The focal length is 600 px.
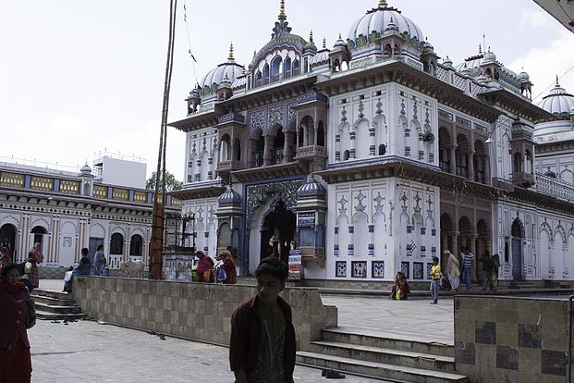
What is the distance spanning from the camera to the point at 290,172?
25.0 meters

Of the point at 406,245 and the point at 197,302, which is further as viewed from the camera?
the point at 406,245

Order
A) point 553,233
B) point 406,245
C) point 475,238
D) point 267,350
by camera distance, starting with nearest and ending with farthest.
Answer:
point 267,350, point 406,245, point 475,238, point 553,233

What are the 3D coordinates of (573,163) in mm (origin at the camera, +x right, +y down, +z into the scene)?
(17530, -1728, 37382)

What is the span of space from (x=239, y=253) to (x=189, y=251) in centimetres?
271

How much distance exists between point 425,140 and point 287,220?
692 cm

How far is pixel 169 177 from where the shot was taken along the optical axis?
60123 millimetres

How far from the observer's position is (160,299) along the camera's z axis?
13.1 metres

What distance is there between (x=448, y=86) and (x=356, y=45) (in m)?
3.99

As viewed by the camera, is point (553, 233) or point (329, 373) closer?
point (329, 373)

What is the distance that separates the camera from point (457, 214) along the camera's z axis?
24.7 metres

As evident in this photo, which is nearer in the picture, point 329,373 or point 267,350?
point 267,350

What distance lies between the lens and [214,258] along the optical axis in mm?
28120

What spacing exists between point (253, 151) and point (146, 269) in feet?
40.9

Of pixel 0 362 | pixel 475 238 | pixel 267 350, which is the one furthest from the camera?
pixel 475 238

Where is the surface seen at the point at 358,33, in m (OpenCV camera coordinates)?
(2.85, -6.33, 24.22)

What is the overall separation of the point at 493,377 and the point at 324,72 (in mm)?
18141

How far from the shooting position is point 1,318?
5.86 m

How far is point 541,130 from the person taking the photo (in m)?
40.3

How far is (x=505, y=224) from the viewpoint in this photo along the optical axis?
28262 mm

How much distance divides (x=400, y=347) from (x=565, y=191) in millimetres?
29931

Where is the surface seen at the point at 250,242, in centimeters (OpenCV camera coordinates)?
(-166, 229, 2679)

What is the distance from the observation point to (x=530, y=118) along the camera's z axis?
3115cm
